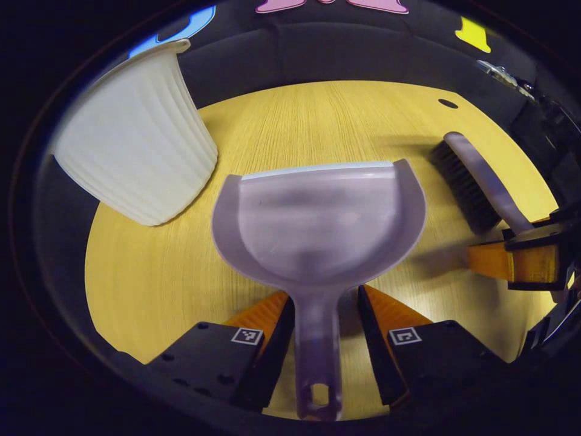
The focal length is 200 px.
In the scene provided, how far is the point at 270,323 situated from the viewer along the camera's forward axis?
93mm

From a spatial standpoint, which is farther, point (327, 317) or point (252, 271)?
point (252, 271)

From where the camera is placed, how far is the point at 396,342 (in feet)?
0.190

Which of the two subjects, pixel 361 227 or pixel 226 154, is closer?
pixel 361 227

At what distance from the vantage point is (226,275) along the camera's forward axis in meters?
0.174

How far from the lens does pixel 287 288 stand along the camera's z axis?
0.117m

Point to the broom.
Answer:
(474,181)

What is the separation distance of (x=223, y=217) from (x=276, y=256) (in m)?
0.062

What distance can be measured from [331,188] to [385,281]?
0.107 m

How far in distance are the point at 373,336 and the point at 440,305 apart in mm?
91

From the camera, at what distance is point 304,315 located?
0.335 ft

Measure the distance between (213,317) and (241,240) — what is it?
0.093 m

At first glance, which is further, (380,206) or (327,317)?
(380,206)

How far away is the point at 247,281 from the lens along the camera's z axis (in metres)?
0.167

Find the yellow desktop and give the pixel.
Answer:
[150, 284]

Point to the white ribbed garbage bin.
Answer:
(135, 137)

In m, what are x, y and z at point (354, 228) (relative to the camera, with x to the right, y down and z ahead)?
(0.055, 0.010, 0.158)

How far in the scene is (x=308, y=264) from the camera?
0.153m

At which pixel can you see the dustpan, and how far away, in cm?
[319,221], 16.8 cm

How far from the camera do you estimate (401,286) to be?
0.132m

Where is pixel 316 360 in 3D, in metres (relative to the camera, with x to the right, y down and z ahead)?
(0.010, 0.092, 0.081)
